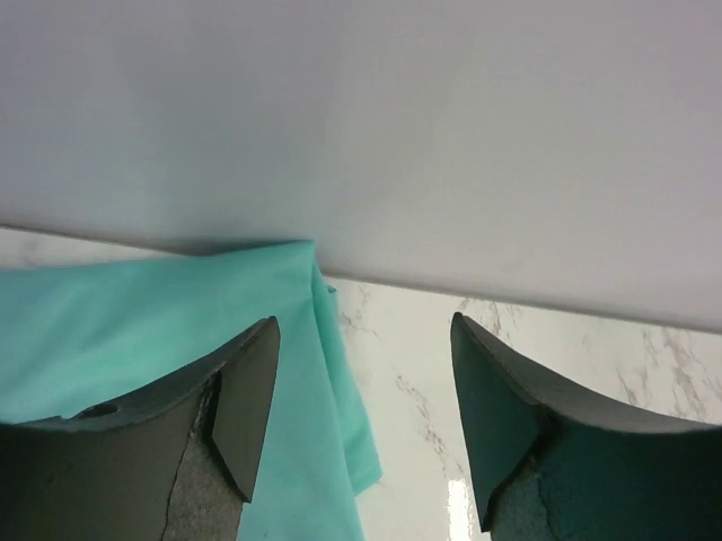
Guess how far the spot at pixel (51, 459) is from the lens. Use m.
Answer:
0.046
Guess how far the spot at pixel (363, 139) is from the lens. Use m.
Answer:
0.188
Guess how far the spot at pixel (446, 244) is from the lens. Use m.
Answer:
0.297
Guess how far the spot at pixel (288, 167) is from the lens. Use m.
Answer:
0.209
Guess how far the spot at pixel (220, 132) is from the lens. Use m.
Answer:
0.183
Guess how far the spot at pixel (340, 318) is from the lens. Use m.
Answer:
0.329
